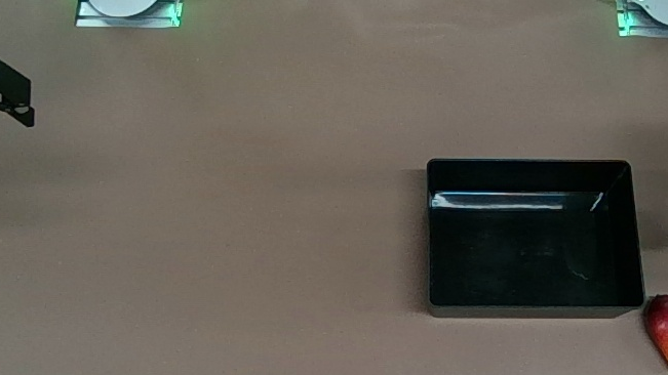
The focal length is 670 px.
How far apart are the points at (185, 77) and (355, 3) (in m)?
0.345
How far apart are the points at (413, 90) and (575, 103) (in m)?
0.293
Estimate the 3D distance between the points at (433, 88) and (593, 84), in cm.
29.2
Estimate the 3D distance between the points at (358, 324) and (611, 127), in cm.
56.8
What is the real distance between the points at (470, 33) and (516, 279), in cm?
48.3
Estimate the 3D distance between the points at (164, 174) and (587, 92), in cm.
76.4
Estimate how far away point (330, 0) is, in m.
1.263
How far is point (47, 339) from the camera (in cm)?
106.5
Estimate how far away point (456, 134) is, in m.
1.187
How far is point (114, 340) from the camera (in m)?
1.063
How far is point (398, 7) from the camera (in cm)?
126.0
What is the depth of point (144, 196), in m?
1.148
